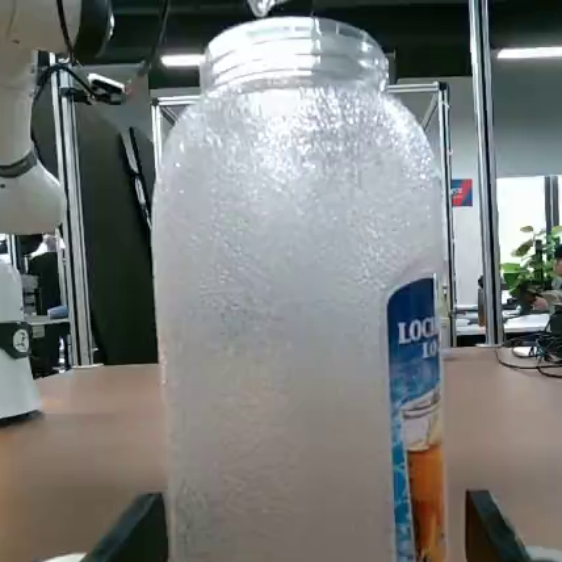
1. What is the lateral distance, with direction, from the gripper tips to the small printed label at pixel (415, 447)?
right 2.7 cm
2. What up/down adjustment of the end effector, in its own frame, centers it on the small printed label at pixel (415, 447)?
up 2.2 cm
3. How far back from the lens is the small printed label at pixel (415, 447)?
13.6 cm
